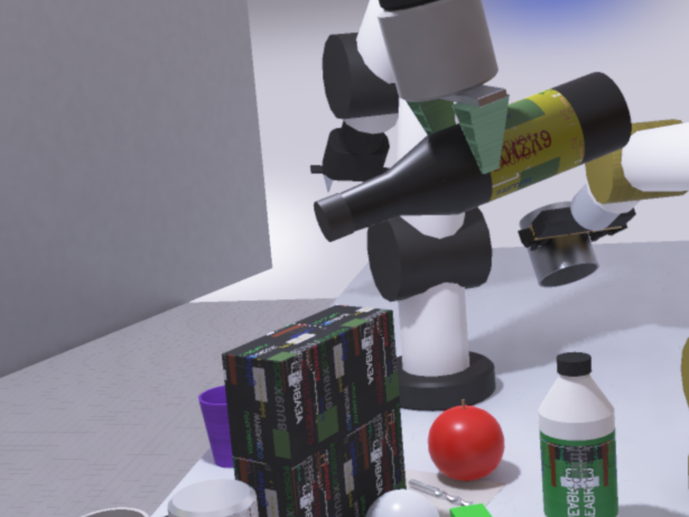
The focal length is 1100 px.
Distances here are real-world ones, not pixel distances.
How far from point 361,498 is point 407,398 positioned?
1.206 ft

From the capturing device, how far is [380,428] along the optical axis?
976 millimetres

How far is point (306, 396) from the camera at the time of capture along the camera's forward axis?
2.899 feet

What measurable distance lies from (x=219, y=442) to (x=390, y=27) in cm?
60.1

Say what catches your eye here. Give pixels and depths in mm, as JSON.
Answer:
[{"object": "bottle", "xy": [454, 169], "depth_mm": 742}]

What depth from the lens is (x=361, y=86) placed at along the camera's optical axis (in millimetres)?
1354

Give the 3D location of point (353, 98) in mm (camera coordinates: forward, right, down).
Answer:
(1357, 11, -199)

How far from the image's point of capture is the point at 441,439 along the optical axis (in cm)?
108.2

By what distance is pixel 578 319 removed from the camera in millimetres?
1648

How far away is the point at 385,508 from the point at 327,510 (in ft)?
0.159

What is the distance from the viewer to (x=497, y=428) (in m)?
1.091

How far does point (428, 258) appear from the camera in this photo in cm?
128.1

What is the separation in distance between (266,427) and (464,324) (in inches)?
19.96

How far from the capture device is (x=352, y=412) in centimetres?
93.8

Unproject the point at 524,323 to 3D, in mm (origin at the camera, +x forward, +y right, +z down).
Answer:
(1648, 271, 97)
